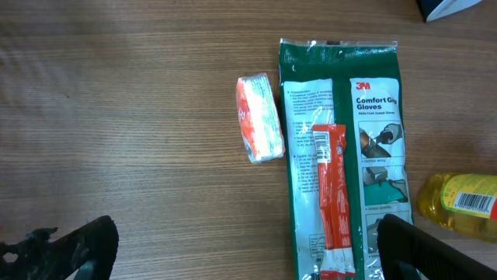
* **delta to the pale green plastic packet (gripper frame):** Right: 96 millimeters, then up: 7 millimeters, then forward: 191 millimeters.
